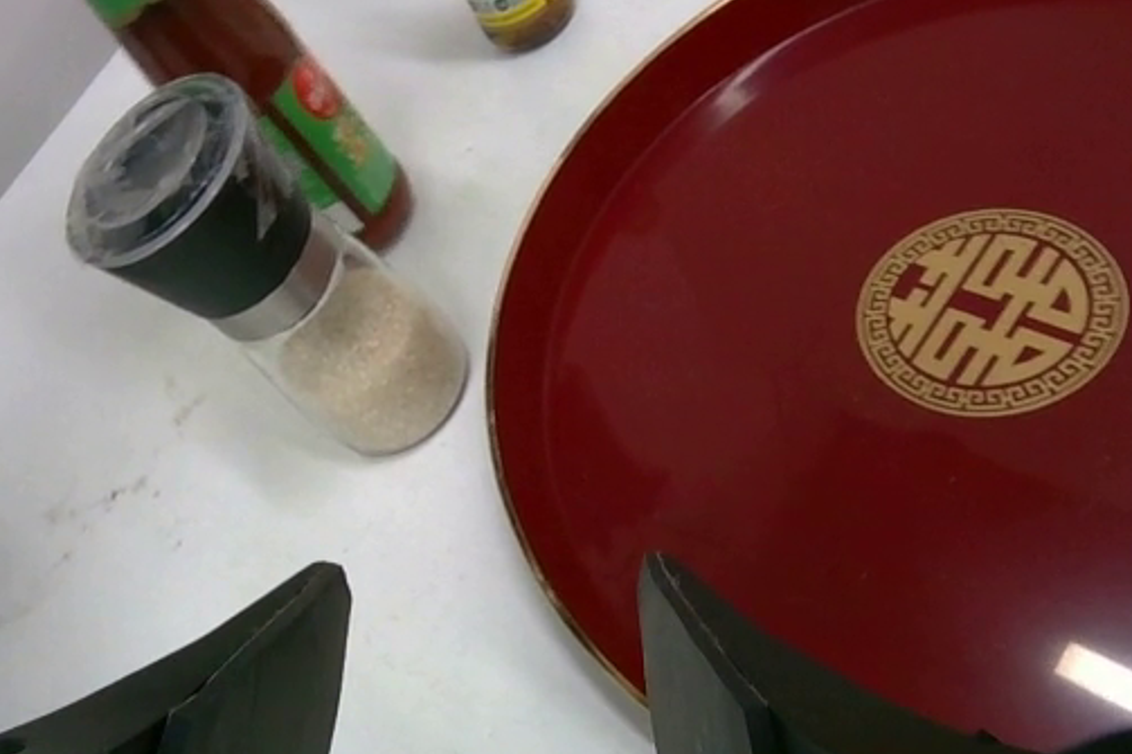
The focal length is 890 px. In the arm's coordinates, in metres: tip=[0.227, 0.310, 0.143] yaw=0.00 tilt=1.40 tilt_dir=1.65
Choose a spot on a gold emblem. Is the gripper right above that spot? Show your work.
Gold emblem: at (995, 309)
Where the gripper would land: (690, 725)
Error right in the picture ≈ 0.104 m
Error up in the picture ≈ 0.105 m
Picture right, in the arm's axes = (cos(yaw), sin(yaw)) = (cos(0.00), sin(0.00)) = (1.000, 0.000)
Picture up, in the arm's axes = (-sin(yaw), cos(yaw)) = (0.000, 1.000)
Move = error right * picture right + error up * picture up = 0.104 * (1.000, 0.000) + 0.105 * (0.000, 1.000) = (0.104, 0.105) m
Target = tip + move = (0.227, 0.310) + (0.104, 0.105) = (0.331, 0.415) m
Distance to move = sqrt(0.104^2 + 0.105^2) = 0.148 m
Lined up (within 0.02 m)? 0.148 >= 0.02, so no
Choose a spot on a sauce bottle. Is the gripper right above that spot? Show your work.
Sauce bottle: at (181, 10)
Where the gripper would land: (690, 725)
Error right in the picture ≈ -0.103 m
Error up in the picture ≈ 0.202 m
Picture right, in the arm's axes = (cos(yaw), sin(yaw)) = (cos(0.00), sin(0.00)) = (1.000, 0.000)
Picture up, in the arm's axes = (-sin(yaw), cos(yaw)) = (0.000, 1.000)
Move = error right * picture right + error up * picture up = -0.103 * (1.000, 0.000) + 0.202 * (0.000, 1.000) = (-0.103, 0.202) m
Target = tip + move = (0.227, 0.310) + (-0.103, 0.202) = (0.124, 0.512) m
Distance to move = sqrt((-0.103)^2 + 0.202^2) = 0.227 m
Lined up (within 0.02 m)? 0.227 >= 0.02, so no
